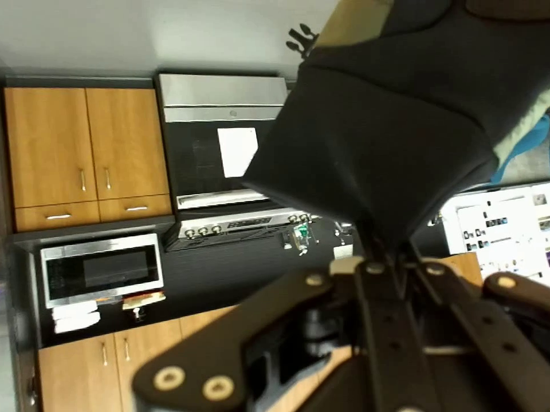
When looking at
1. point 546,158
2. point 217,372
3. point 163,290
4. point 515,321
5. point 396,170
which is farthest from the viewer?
point 546,158

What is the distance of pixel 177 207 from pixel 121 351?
860 mm

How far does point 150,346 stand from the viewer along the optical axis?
7.991 feet

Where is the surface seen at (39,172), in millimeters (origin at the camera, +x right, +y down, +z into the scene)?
(-1139, -163, 2139)

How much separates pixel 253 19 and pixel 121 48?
666 mm

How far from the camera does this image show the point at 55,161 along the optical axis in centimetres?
217.6

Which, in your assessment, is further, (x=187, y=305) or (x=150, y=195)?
(x=187, y=305)

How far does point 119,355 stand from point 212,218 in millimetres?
909

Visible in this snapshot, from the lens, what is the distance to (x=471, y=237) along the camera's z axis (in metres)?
4.213

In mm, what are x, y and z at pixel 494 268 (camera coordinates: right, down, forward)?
(2294, 658, 4239)

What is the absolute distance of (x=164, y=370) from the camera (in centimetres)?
8.6

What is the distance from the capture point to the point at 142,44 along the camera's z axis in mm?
2145

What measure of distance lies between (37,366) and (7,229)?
0.777 m

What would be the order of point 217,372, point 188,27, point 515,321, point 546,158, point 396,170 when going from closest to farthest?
1. point 217,372
2. point 515,321
3. point 396,170
4. point 188,27
5. point 546,158

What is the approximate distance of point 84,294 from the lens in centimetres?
227.7

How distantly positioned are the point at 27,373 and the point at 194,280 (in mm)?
1012

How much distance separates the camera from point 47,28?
6.308ft

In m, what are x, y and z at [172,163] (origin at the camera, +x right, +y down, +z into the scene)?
(-0.550, -0.229, 2.333)

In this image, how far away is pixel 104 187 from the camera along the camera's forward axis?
7.334 feet

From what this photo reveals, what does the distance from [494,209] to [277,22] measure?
3438mm

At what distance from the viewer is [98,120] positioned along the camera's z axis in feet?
7.529

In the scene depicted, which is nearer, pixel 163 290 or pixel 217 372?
pixel 217 372

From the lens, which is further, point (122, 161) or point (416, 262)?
point (122, 161)
